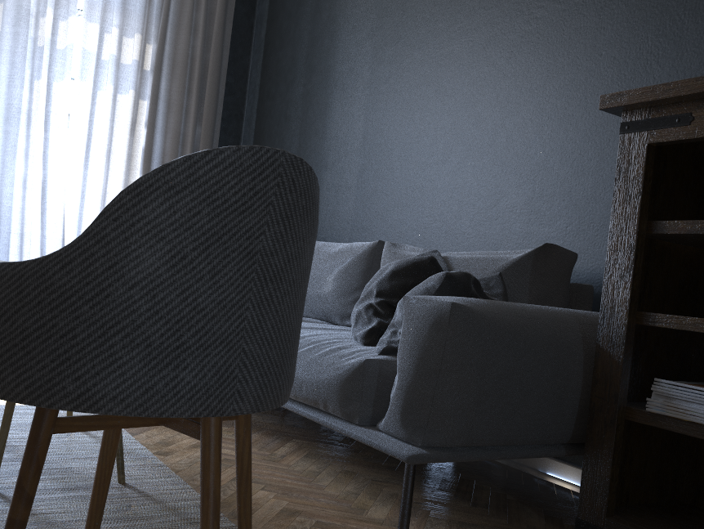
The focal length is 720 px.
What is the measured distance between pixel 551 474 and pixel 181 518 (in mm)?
1365

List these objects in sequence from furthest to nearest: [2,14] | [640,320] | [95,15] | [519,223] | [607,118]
1. [95,15]
2. [2,14]
3. [519,223]
4. [607,118]
5. [640,320]

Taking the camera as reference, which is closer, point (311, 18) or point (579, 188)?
point (579, 188)

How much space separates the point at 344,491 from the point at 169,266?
1.18m

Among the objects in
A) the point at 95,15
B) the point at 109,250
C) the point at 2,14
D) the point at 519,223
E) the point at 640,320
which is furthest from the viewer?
the point at 95,15

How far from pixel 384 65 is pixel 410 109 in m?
0.37

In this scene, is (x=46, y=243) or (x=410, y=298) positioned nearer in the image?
(x=410, y=298)

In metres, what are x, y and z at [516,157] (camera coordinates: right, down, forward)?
(0.64, -0.41, 2.83)

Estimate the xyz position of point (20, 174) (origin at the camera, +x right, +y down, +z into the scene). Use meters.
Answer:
(-1.90, -0.52, 4.14)

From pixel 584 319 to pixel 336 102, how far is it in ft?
7.77

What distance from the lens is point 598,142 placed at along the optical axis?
2507 mm

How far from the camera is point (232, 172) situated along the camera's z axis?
1.15m

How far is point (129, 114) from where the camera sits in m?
4.50

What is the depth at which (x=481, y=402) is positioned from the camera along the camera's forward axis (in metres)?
1.77

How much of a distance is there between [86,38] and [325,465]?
3.19 m

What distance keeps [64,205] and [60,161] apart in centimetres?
26

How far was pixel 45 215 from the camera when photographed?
165 inches

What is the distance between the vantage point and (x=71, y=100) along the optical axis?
468 cm

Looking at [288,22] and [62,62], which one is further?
[288,22]

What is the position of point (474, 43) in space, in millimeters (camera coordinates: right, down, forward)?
(519, -938, 3111)

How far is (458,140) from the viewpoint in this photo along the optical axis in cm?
313

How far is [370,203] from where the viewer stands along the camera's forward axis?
365cm

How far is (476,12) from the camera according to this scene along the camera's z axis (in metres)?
3.12
